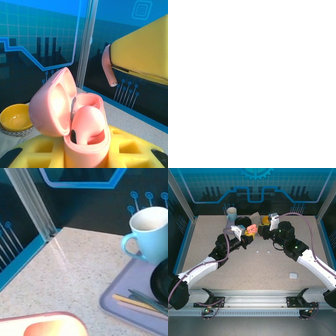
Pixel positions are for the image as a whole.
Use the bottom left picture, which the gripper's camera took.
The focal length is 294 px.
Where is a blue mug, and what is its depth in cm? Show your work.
Position in the image: (151, 233)
Opposite edges: (142, 259), (162, 207)
Apparent span = sqrt((162 - 142)^2 + (259 - 207)^2) = 56 px
Physical span: about 11.8 cm
Distance = focal length * physical span / apparent span = 294 * 11.8 / 56 = 62.0 cm
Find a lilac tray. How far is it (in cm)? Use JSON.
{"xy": [133, 279], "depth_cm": 61.9}
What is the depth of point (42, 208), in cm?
88.7
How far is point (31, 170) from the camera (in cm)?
80.9
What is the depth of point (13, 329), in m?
0.130
